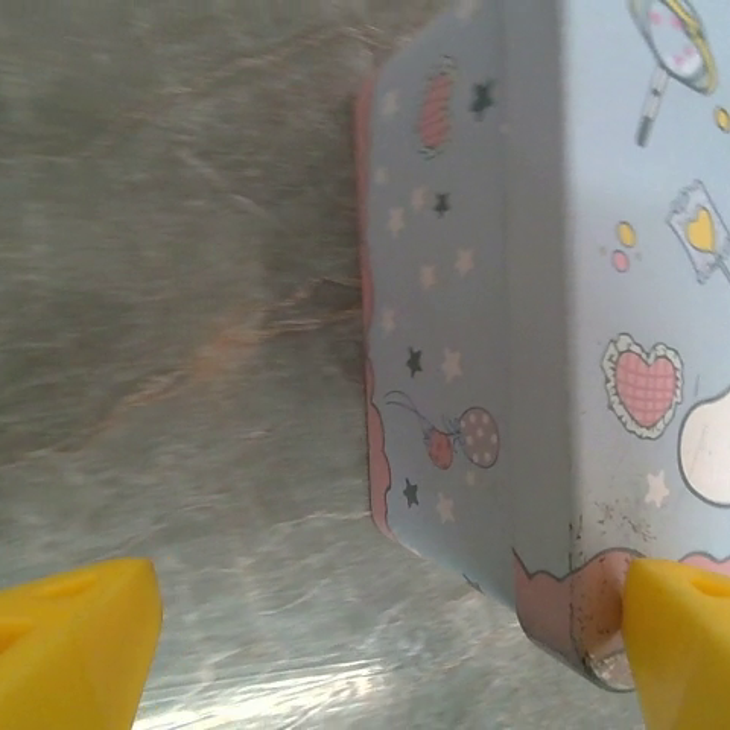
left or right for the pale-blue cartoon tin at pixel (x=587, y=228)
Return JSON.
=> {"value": "right"}
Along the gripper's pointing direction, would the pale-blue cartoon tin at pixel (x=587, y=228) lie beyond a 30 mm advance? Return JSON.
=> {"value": false}
